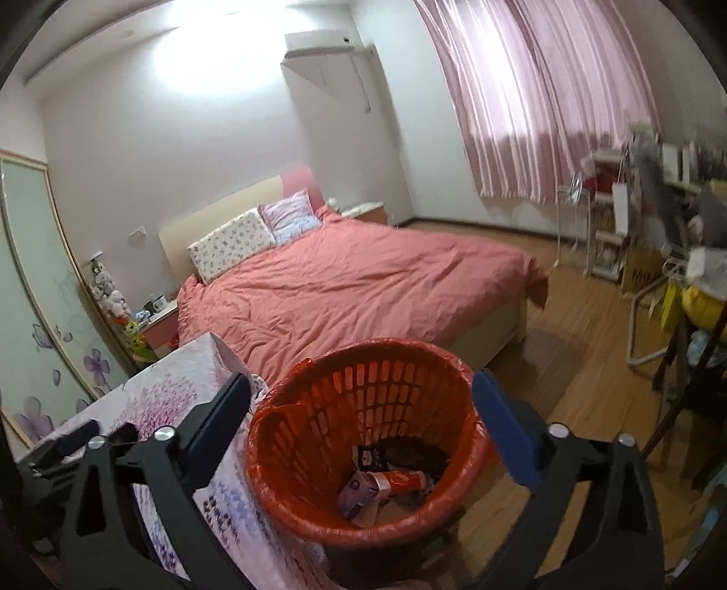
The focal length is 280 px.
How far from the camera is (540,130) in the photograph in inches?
58.52

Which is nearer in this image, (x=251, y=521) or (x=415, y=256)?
(x=251, y=521)

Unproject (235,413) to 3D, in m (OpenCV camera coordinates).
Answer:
(-0.050, 0.045, 0.094)

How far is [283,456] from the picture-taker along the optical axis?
0.289 metres

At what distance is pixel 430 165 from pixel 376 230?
4.802 ft

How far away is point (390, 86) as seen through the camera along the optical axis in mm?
2411

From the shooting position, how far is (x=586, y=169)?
1106mm

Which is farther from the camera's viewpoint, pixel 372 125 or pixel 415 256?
pixel 372 125

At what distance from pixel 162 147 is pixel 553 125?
305.2cm

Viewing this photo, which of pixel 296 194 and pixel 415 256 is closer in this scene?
pixel 415 256

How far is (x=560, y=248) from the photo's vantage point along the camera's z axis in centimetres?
176.6

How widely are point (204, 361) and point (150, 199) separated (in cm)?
215.8

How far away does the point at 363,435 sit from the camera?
429mm

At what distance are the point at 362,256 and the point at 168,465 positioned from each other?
54.55 inches

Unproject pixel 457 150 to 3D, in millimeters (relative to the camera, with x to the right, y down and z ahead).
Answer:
(888, -1398, 2296)

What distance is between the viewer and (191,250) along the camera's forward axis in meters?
1.861

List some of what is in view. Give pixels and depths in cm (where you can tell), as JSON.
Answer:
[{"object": "wooden floor", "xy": [568, 363], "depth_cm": 96.4}, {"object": "cluttered white wire rack", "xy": [605, 232]}, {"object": "salmon-pink quilt", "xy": [341, 282], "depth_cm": 121.4}, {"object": "red bag", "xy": [291, 436], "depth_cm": 32.0}, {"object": "dark wrapper", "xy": [400, 454], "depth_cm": 42.5}, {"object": "pale purple carton", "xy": [359, 493]}]

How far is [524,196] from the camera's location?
6.336ft
